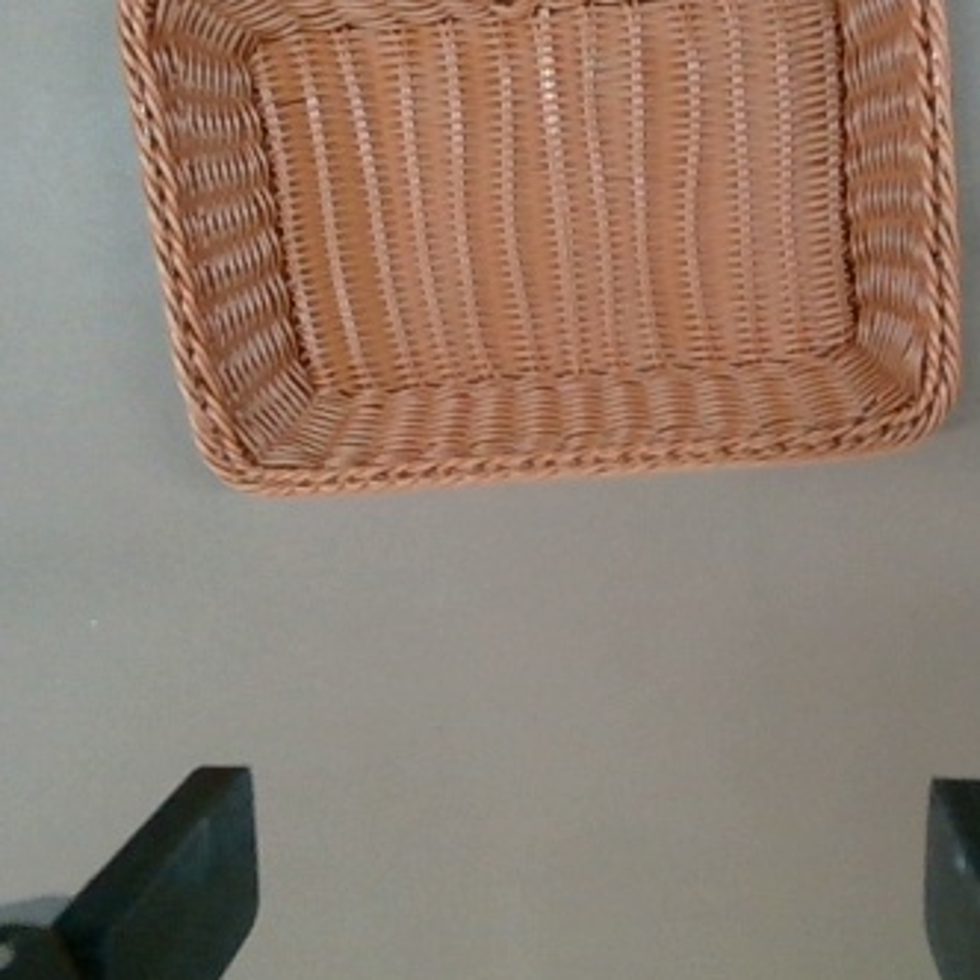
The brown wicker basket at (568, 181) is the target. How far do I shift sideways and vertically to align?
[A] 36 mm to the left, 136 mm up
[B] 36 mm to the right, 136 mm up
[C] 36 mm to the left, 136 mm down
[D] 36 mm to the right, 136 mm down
A

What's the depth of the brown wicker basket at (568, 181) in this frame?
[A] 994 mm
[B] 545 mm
B

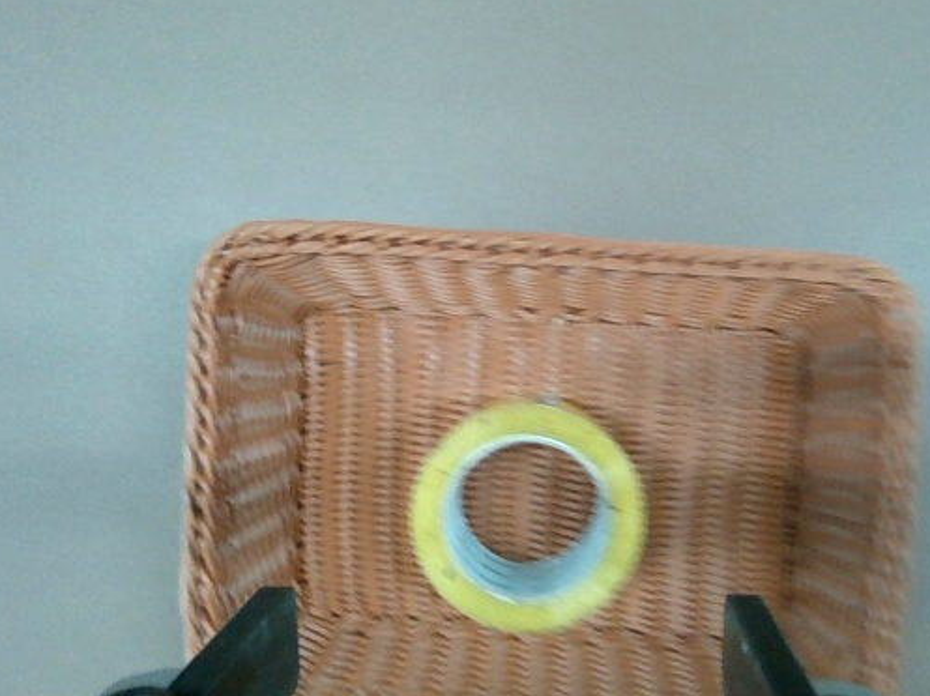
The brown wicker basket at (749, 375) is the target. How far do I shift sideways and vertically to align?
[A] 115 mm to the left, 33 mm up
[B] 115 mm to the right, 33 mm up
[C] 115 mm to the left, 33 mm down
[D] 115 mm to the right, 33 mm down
B

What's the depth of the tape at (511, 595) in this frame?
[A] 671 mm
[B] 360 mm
B

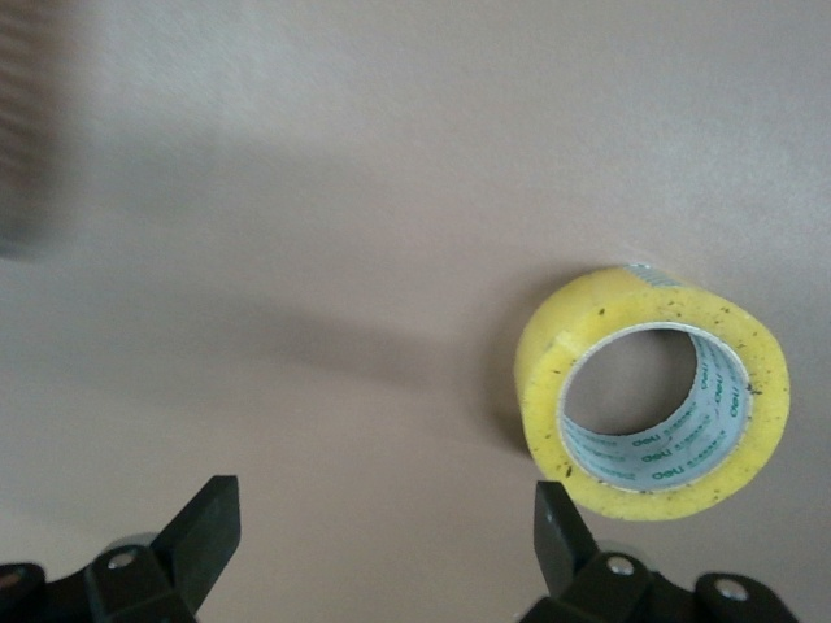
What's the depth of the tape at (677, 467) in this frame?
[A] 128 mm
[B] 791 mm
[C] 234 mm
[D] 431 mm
C

